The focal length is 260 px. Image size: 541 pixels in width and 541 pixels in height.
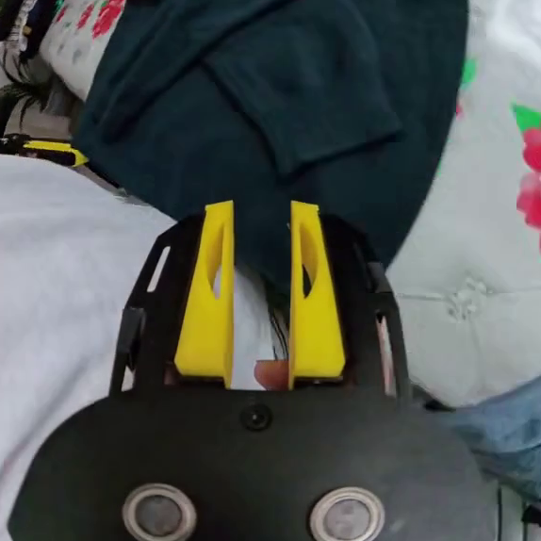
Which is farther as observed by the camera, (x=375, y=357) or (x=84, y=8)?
(x=84, y=8)

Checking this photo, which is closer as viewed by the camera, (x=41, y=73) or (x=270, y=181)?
(x=270, y=181)

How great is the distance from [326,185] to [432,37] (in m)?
0.145

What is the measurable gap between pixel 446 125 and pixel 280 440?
197mm

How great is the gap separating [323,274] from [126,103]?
12.16 inches

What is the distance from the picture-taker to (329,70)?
0.159 meters

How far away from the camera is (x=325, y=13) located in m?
0.145

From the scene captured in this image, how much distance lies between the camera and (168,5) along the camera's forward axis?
193 millimetres

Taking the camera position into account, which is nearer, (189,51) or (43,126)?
(189,51)

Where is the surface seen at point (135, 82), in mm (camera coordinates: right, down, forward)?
(-157, -212, 226)

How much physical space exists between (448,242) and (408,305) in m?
0.052

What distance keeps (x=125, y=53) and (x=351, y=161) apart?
33.8cm

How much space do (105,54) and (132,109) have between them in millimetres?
167

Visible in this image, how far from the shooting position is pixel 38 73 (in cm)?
81.0

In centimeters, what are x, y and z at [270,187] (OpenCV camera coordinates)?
(0.0, -6.5, 20.0)

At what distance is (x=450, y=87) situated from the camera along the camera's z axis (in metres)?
0.131

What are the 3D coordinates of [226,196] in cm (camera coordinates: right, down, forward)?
(-3.7, -6.3, 21.8)

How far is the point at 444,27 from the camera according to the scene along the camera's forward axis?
11.7cm

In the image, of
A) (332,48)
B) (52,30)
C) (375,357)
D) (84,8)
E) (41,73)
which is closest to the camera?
(375,357)

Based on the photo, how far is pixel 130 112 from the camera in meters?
0.241

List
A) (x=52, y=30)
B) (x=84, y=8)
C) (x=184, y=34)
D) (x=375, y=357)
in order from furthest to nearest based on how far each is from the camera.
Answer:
(x=52, y=30), (x=84, y=8), (x=184, y=34), (x=375, y=357)

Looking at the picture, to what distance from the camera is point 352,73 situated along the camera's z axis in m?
0.154

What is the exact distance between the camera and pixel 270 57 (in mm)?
172
